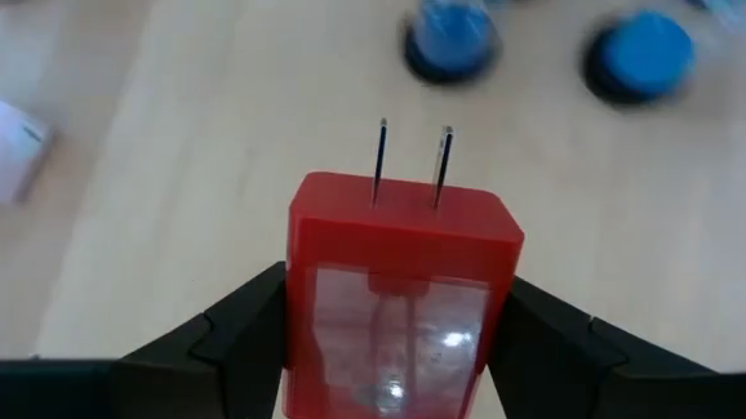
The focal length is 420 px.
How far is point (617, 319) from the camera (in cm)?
17.5
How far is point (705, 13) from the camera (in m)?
0.20
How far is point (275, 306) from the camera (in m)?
0.09
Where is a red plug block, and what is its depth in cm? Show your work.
Position in the image: (396, 293)
Edges: (288, 274), (510, 287)
Span in the image = √((510 − 288)² + (287 − 274)²) = 222 px
True span ≈ 4.5 cm
Distance from the camera = focal length × true span / span in the image = 420 × 4.5 / 222 = 8.5 cm
